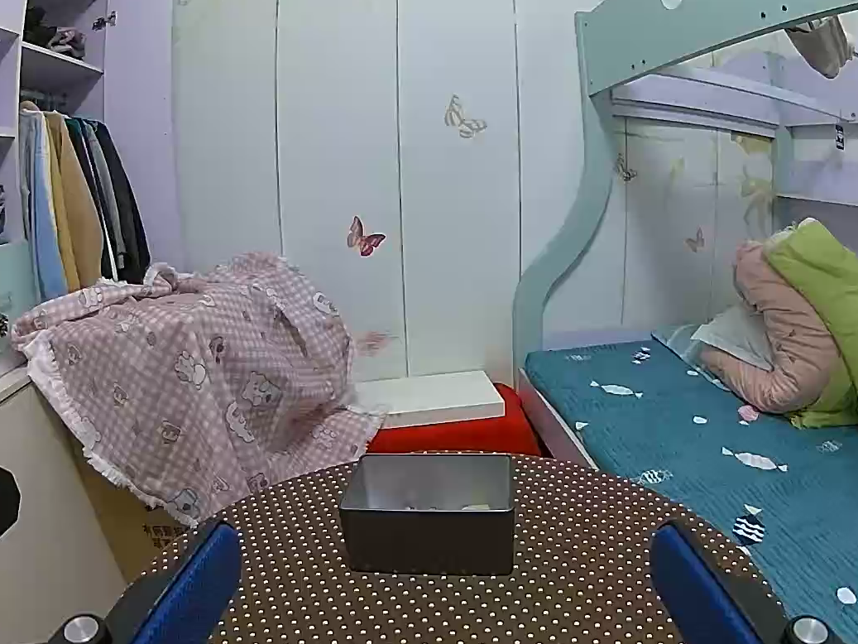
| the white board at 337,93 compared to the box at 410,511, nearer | the box |
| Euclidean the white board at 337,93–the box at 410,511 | 1491 mm |
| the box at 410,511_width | 139 mm |
